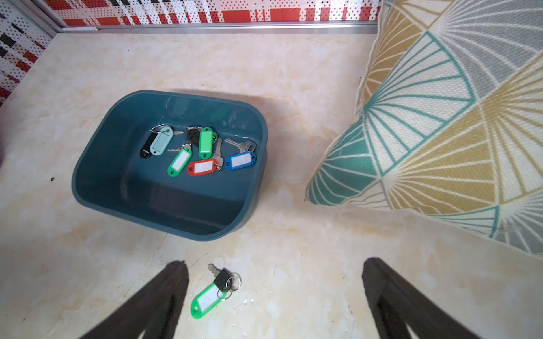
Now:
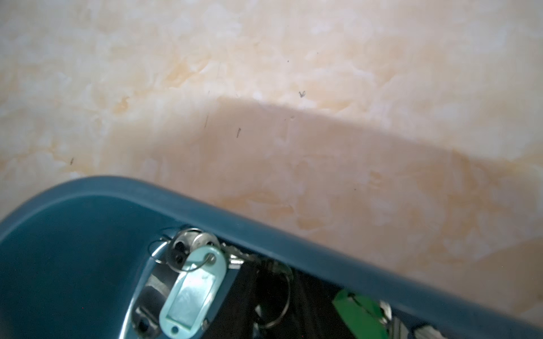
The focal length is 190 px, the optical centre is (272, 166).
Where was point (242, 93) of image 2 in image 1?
[183, 86]
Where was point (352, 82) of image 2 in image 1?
[219, 79]
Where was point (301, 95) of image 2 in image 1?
[202, 84]
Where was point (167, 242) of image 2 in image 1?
[153, 129]
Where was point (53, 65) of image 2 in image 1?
[108, 83]
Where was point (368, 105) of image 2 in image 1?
[223, 85]
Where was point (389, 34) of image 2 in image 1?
[232, 64]
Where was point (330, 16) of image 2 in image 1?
[215, 60]
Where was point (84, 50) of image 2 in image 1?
[122, 77]
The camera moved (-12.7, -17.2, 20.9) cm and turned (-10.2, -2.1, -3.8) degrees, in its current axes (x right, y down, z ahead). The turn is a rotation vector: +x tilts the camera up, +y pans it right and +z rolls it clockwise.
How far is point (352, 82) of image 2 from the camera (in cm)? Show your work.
Same point in image 1: (219, 79)
Lens distortion: small
Without the rotation = (219, 79) rotated by (10.2, 2.1, 3.8) degrees = (229, 31)
Parallax in x = 229 − 352 = -123 px
Pixels from centre = 229 − 272 = -43 px
Depth = (focal length × move right − pixels from centre × move ahead) ÷ parallax = (190 × (-12.7) − (-43) × 20.9) ÷ (-123) = (-2413 − (-898.7)) ÷ (-123) = -1514.3 ÷ (-123) = 12.3 cm
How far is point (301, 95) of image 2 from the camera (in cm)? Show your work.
Same point in image 1: (202, 84)
Lens distortion: small
Without the rotation = (202, 84) rotated by (10.2, 2.1, 3.8) degrees = (210, 37)
Parallax in x = 210 − 301 = -91 px
Pixels from centre = 210 − 272 = -62 px
Depth = (focal length × move right − pixels from centre × move ahead) ÷ parallax = (190 × (-12.7) − (-62) × 20.9) ÷ (-91) = (-2413 − (-1295.8)) ÷ (-91) = -1117.2 ÷ (-91) = 12.3 cm
